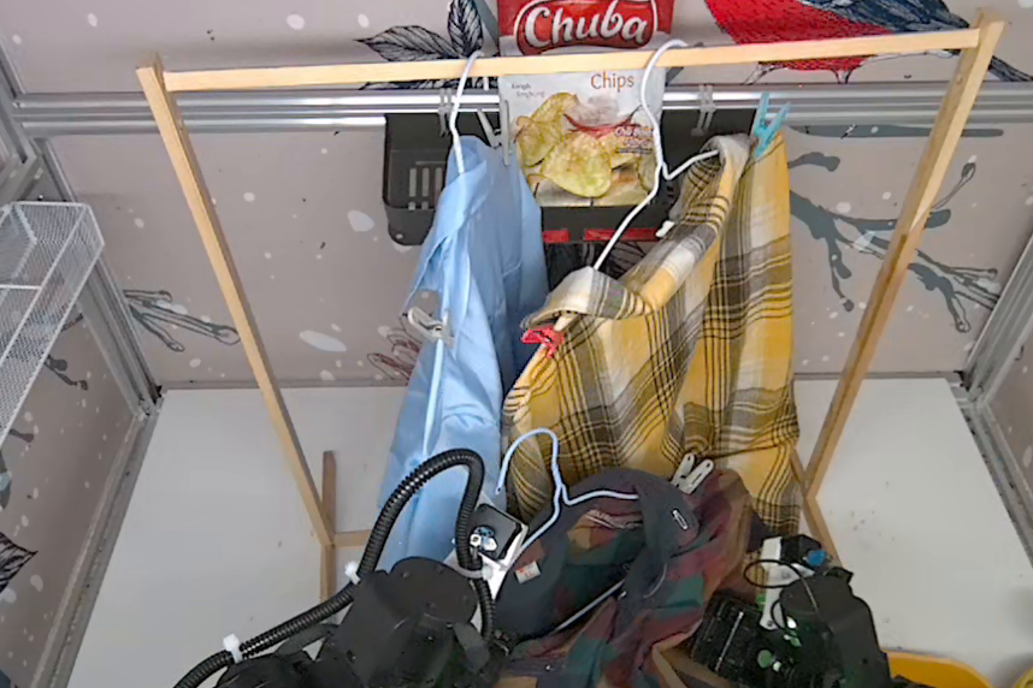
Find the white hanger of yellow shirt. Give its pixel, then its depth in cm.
(702, 158), 73.1 cm
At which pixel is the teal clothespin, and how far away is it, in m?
(767, 129), 0.790 m
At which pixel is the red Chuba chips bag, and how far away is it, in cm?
(580, 140), 87.6 cm
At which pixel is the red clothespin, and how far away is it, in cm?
(552, 338), 69.5 cm
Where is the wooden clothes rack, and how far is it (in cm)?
(986, 42), 63.3 cm
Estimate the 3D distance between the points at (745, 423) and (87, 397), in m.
0.843
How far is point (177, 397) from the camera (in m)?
1.254
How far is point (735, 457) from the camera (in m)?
1.051
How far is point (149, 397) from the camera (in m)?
1.261
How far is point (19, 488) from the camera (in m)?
0.990
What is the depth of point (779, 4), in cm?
90.4
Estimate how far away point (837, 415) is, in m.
0.964
